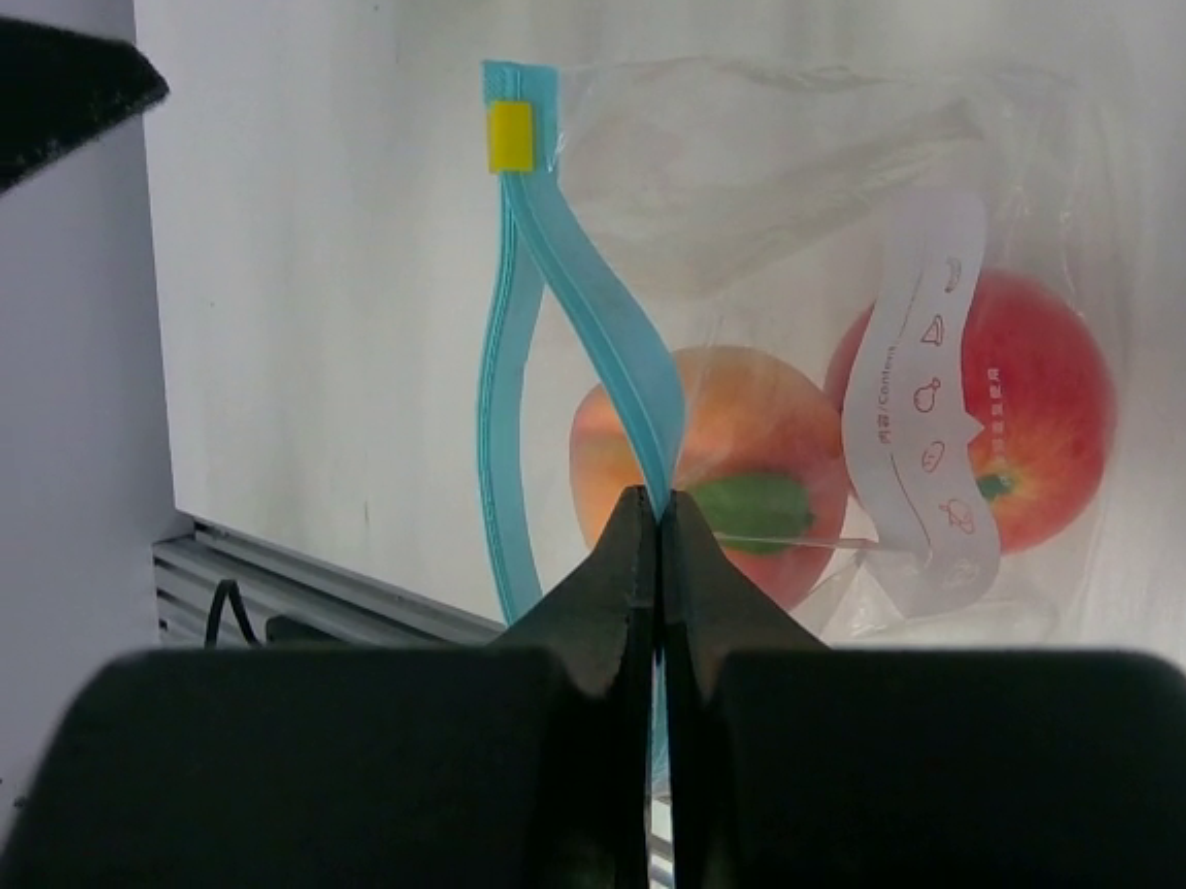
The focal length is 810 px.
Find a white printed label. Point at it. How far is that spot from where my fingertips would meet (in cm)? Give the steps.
Where the fingertips would meet: pixel (658, 508), depth: about 14.9 cm
White printed label: pixel (910, 430), depth: about 21.6 cm
Forward = object depth - fingertip depth = 21.6 - 14.9 = 6.7 cm
Right of the fingertips: about 6.6 cm
Down from the fingertips: about -1.2 cm
Straight-line distance = sqrt(forward^2 + right^2 + down^2) = sqrt(6.7^2 + 6.6^2 + (-1.2)^2) = 9.5 cm
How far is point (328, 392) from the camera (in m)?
0.523
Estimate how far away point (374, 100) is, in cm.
46.1
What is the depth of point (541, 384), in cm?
40.3
